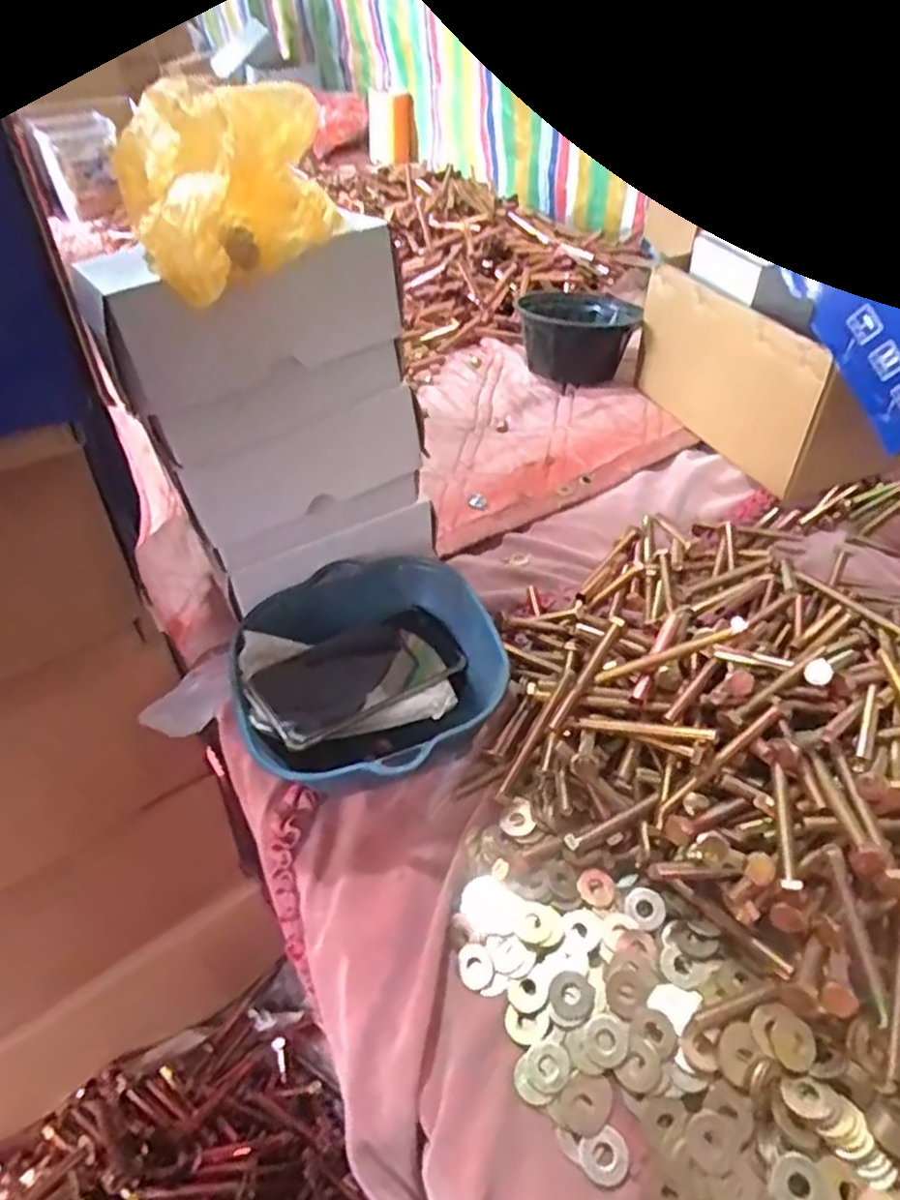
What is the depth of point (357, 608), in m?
0.49
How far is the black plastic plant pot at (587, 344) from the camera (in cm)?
92.5
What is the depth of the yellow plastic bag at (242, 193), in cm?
40.0
